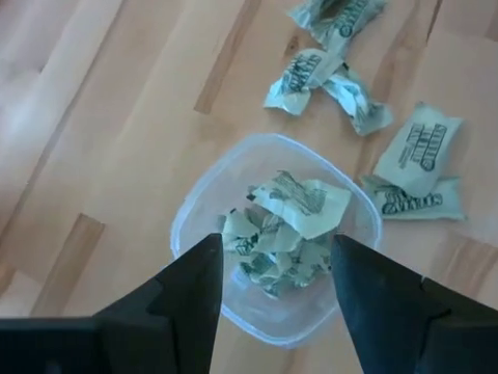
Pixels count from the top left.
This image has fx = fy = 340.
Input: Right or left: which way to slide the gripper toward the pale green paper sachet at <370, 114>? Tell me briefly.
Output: To center on the pale green paper sachet at <370, 114>, the arm must translate right.
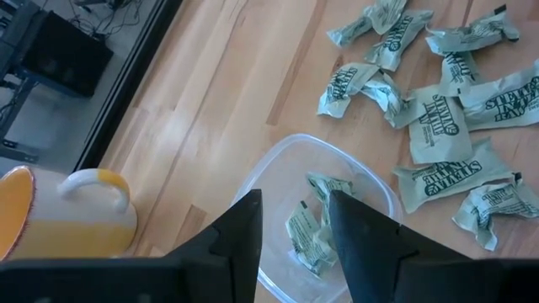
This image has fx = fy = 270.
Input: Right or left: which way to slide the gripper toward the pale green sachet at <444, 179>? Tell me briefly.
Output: To center on the pale green sachet at <444, 179>, the arm must translate right.
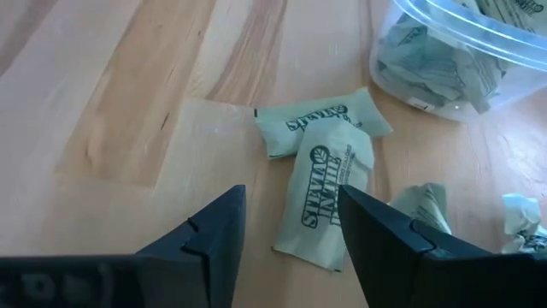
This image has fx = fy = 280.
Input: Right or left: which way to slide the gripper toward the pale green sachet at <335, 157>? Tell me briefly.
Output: To center on the pale green sachet at <335, 157>, the arm must translate right.
